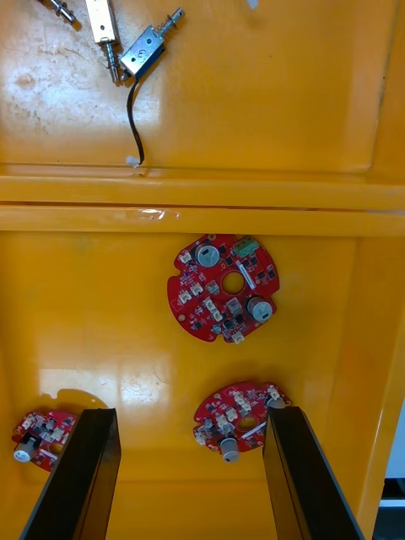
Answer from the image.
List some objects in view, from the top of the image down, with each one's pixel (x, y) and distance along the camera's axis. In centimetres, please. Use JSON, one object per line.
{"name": "yellow plastic bin", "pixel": [282, 124], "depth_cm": 24.1}
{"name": "red circuit board", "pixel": [197, 299], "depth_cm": 26.3}
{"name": "red circuit board", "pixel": [238, 411], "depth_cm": 29.4}
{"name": "red circuit board", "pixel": [51, 429], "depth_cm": 29.6}

